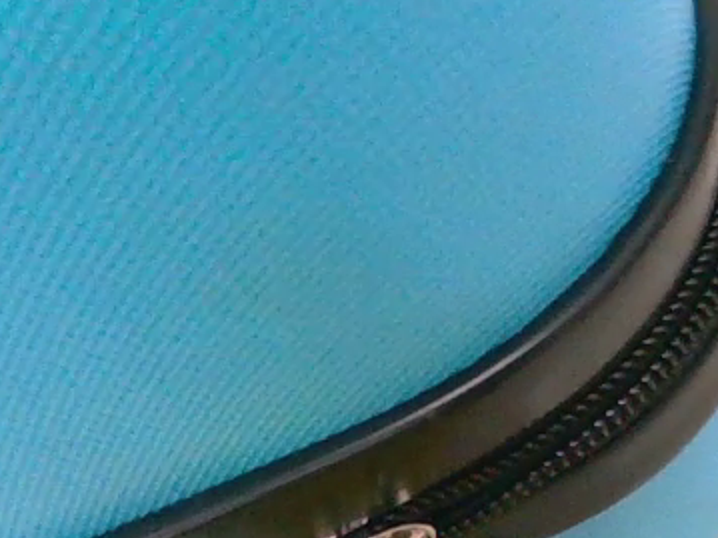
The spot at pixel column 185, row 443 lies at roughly 77 mm from the camera.
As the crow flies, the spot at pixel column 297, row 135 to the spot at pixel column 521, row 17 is 20 mm.
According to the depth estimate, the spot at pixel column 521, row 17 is 64 mm from the camera.
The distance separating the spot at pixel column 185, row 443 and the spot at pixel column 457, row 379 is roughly 28 mm.
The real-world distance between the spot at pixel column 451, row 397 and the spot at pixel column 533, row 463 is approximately 13 mm.
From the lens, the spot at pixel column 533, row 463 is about 81 mm away.
